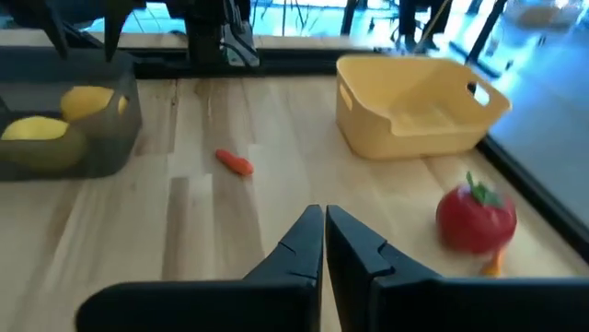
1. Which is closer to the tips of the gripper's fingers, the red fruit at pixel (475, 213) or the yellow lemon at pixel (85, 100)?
The red fruit.
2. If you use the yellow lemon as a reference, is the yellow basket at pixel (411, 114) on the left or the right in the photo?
Right.
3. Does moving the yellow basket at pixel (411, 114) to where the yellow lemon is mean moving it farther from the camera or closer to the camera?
Closer.
